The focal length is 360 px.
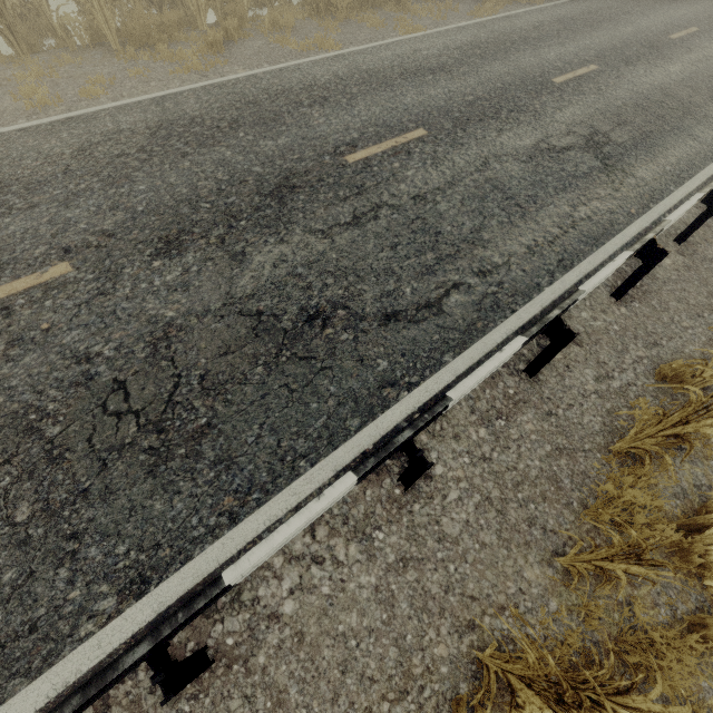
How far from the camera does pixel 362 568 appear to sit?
3053mm

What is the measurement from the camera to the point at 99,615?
262 centimetres

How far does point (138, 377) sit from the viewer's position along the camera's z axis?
3.51 meters

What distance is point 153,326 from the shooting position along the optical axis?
380 centimetres

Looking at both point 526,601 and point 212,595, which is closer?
point 212,595

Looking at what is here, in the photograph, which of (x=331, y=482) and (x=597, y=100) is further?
(x=597, y=100)

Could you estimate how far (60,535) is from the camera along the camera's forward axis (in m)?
2.81

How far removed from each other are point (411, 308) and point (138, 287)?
10.3 ft

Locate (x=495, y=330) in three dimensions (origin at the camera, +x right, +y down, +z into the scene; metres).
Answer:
(1.67, -0.32, 4.30)

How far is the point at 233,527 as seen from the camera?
299 centimetres

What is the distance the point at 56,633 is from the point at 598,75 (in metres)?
12.9

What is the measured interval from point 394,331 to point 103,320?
3155 mm

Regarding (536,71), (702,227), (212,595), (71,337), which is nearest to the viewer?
(212,595)

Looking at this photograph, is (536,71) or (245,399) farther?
(536,71)

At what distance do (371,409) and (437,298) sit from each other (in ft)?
5.64

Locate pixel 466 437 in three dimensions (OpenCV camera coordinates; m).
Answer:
(1.15, 0.84, 3.72)

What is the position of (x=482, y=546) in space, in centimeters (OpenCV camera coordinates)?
(114, 171, 322)

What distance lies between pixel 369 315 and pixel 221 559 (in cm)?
278

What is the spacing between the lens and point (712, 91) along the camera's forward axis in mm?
8453

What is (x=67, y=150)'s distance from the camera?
17.4 ft

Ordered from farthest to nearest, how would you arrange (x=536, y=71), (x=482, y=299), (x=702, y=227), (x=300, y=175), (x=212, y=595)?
(x=536, y=71), (x=702, y=227), (x=300, y=175), (x=482, y=299), (x=212, y=595)

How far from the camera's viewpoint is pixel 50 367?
11.4ft

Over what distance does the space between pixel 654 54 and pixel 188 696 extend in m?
15.3
